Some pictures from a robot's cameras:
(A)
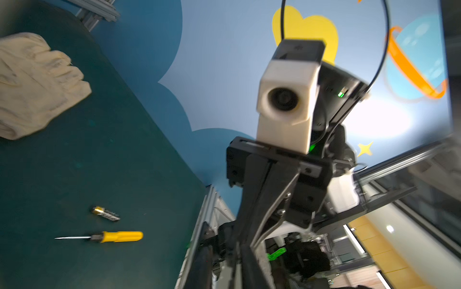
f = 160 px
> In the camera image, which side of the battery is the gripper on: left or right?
right
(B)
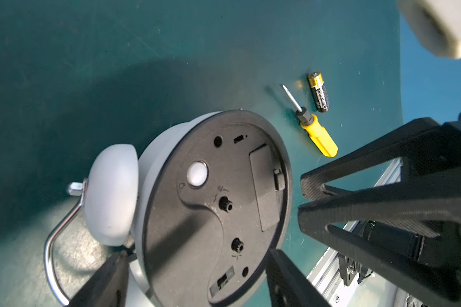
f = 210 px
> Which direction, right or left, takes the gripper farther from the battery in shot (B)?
left
